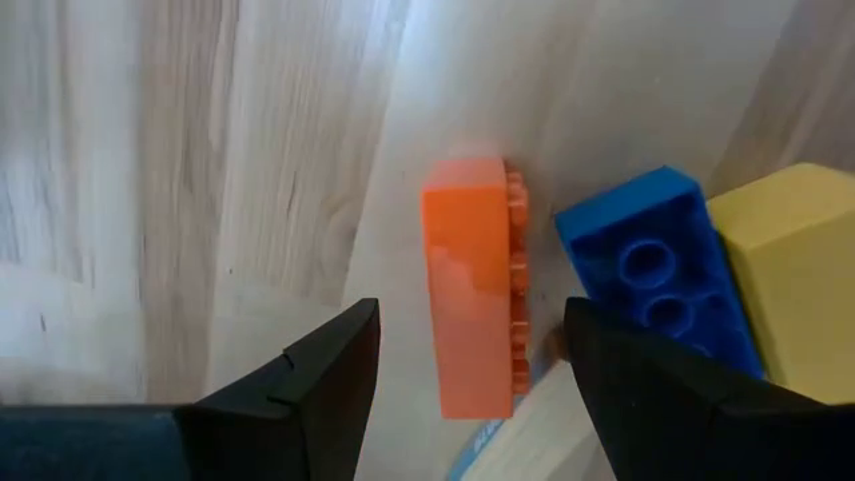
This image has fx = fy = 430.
What is the depth value of the orange brick at (x=470, y=286)?
Answer:
0.101 m
How far must the arm move sideways so the gripper is aligned with the orange brick at (x=470, y=286)?
Answer:
0.001 m to the left
Which direction, up or down in its own view, must the hand go to point right at the orange brick at (x=470, y=286)?
Answer:
up
